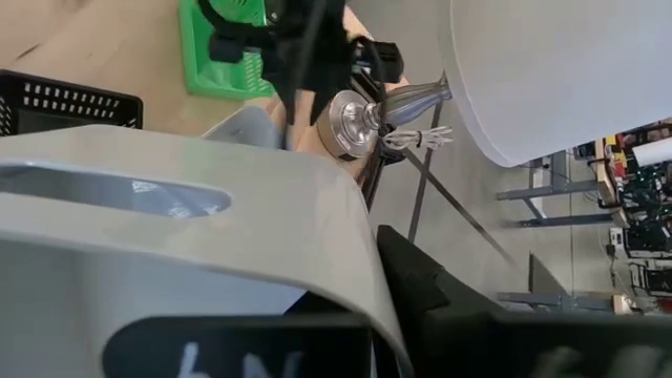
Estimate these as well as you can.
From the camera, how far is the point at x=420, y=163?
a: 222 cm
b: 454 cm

a: 222 cm

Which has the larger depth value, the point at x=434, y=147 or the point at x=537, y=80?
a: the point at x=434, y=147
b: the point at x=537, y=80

a: the point at x=434, y=147

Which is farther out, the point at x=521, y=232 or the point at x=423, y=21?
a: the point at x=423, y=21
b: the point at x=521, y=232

b: the point at x=521, y=232

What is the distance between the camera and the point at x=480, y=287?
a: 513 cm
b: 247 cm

b: 247 cm

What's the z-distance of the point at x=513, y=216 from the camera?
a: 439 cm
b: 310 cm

b: 310 cm

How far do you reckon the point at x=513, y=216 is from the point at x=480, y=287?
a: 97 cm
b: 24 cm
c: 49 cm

a: 97 cm

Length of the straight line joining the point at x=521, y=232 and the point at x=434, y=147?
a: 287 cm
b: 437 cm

a: 287 cm

